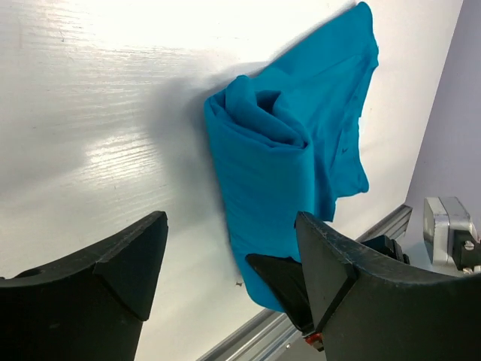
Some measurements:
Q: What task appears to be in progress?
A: Apparently folding or manipulating a cloth.
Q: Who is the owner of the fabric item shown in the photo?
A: The photo cannot show this.
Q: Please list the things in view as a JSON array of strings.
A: ["blue cloth", "white table surface", "black gripper fingers", "black robotic gripper", "metallic rail along the table edge", "silver and black device"]
Q: How far is the fingertip position from the blue cloth at (x=263, y=150)? Tell me briefly.
A: roughly 67 millimetres
